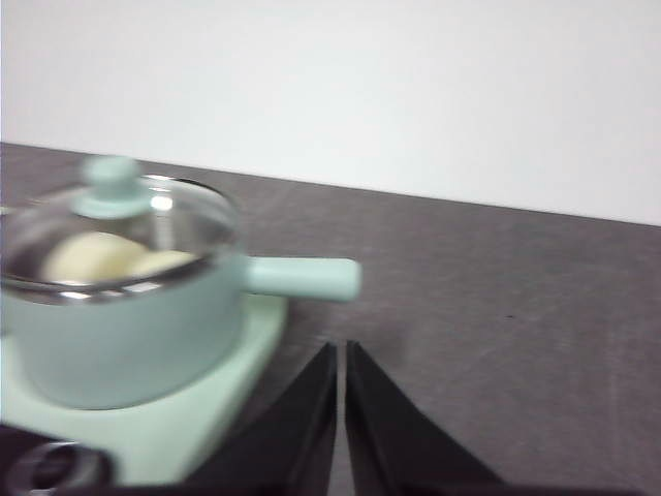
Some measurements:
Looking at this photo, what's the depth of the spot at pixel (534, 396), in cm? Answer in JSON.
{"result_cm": 38.2}
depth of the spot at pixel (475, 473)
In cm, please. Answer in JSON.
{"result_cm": 6.8}
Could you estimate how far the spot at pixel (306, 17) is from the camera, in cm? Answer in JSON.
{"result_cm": 66.4}
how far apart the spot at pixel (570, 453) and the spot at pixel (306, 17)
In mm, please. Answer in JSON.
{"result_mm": 615}
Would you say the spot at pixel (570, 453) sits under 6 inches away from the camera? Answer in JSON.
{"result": false}
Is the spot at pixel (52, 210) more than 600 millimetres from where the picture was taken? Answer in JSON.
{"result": false}
